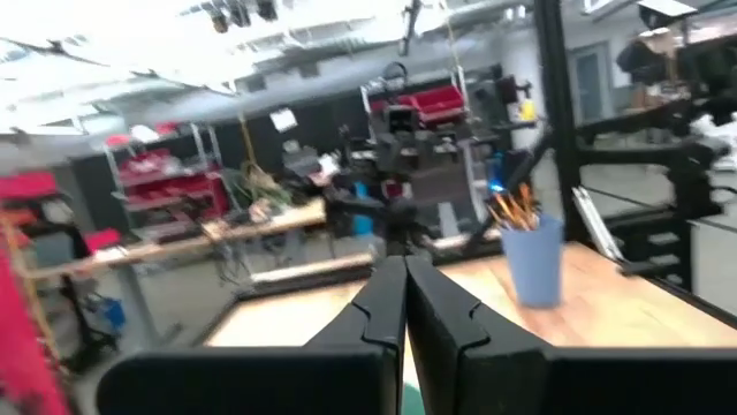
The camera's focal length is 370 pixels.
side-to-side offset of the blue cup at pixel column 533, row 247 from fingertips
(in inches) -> 8.2 inches to the right
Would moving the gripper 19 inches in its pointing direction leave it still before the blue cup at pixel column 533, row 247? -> no
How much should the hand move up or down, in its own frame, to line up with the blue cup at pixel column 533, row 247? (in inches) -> 6.4 inches down
